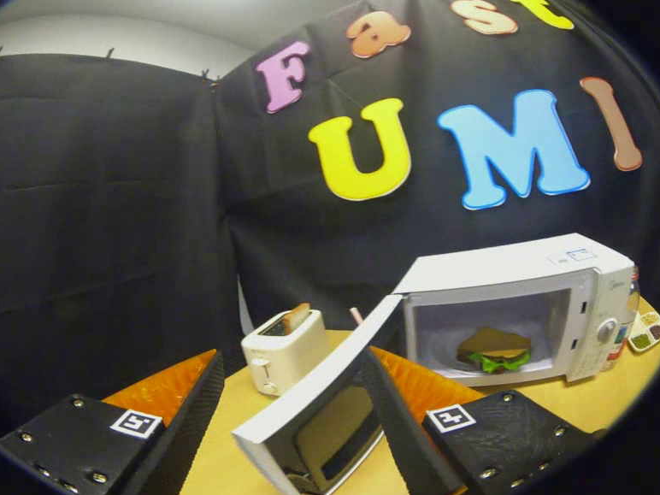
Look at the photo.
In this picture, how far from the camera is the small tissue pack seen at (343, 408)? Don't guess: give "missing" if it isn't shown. missing
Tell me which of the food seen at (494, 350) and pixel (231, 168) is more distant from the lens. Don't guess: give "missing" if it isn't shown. Pixel (231, 168).
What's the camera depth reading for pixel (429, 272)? About 0.514 m.
